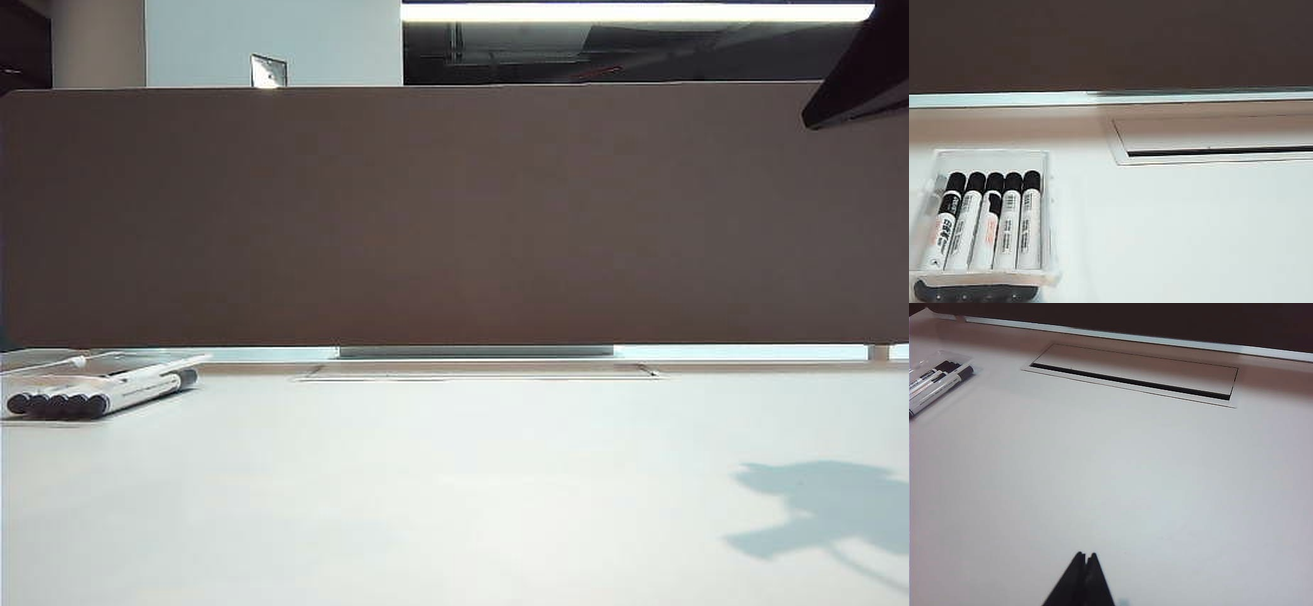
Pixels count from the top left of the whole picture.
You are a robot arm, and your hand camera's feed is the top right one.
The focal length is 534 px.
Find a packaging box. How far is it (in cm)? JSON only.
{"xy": [992, 156], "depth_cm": 48.9}
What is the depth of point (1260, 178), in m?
0.495
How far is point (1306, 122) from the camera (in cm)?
61.2
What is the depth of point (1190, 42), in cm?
60.3
